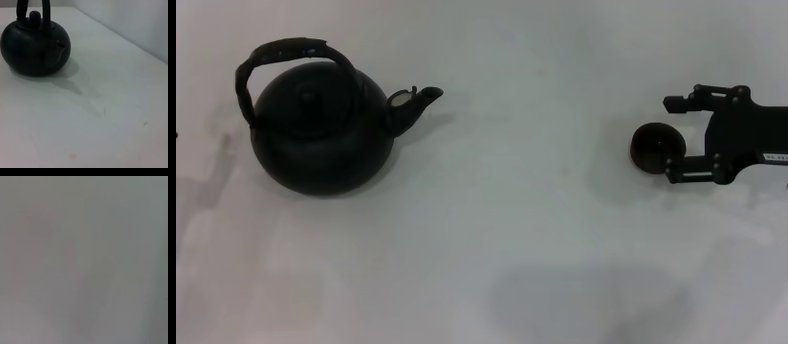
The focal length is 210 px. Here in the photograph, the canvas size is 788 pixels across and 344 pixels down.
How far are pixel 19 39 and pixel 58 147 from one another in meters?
0.191

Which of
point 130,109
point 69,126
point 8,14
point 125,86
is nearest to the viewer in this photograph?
point 69,126

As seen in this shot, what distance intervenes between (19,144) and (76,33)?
1.370ft

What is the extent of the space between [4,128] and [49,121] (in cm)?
6.1

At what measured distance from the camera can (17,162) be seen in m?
0.243

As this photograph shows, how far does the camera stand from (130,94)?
0.376 meters

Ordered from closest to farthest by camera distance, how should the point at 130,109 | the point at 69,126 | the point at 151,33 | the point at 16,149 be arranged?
the point at 16,149 < the point at 69,126 < the point at 130,109 < the point at 151,33

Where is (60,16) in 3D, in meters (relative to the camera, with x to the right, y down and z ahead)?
(-0.081, -0.232, 0.732)

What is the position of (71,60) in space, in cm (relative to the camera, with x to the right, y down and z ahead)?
(-2.7, -5.2, 46.8)

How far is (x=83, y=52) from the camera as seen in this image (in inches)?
20.00

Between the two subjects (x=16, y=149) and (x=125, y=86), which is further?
(x=125, y=86)

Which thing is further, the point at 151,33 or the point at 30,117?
the point at 151,33

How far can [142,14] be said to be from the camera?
527 mm

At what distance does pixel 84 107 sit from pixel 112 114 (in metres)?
0.045

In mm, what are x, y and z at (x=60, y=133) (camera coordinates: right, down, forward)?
(-32, 66, 286)

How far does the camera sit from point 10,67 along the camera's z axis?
1.378ft

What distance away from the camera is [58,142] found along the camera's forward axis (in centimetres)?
27.2

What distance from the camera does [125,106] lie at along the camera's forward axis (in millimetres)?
347

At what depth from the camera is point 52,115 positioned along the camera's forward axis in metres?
0.313

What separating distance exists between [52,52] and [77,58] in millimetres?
136

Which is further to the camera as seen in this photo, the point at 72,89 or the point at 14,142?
the point at 72,89

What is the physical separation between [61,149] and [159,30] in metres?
0.369

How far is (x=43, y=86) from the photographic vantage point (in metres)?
0.376
